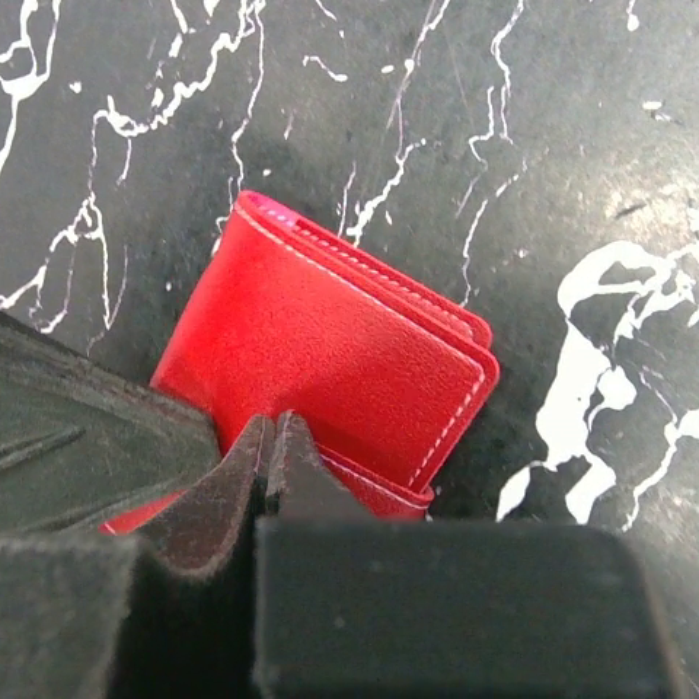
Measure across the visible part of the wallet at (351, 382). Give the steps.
Physical size ~ 7.3 cm
Opposite edges: (192, 294), (456, 441)
Size in pixels = sqrt((456 - 192)**2 + (441 - 294)**2) = 302 px
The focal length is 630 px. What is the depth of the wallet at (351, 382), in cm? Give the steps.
Depth = focal length * physical size / size in pixels = 630 * 7.3 / 302 = 15.2 cm
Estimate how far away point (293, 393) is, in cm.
15.1
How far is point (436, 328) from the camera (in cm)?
13.5
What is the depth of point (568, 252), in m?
0.139
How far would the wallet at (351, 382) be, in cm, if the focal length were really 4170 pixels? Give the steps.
Depth = focal length * physical size / size in pixels = 4170 * 7.3 / 302 = 100.8 cm
